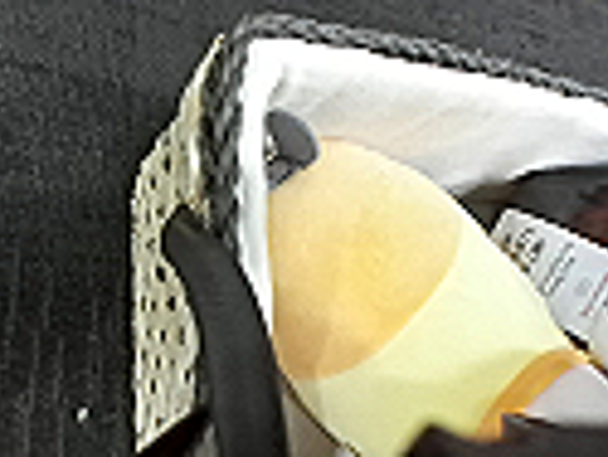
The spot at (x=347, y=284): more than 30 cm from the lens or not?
No
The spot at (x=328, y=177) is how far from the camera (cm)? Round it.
It's about 22 cm away.
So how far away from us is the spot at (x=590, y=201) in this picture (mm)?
It's about 317 mm away.
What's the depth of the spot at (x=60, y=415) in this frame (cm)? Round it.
About 24 cm from the camera.
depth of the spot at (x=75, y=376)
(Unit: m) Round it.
Estimated at 0.25 m.
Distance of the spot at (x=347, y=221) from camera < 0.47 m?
Yes
